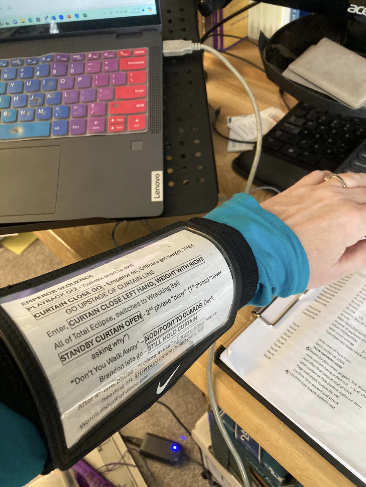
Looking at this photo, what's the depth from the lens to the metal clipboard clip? About 389 millimetres
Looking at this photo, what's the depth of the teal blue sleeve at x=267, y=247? About 350 millimetres
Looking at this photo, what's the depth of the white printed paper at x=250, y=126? About 540 millimetres
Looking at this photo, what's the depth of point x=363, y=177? About 420 millimetres
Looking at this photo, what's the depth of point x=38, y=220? About 399 millimetres
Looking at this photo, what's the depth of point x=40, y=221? About 401 millimetres
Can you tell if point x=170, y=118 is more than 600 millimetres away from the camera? No
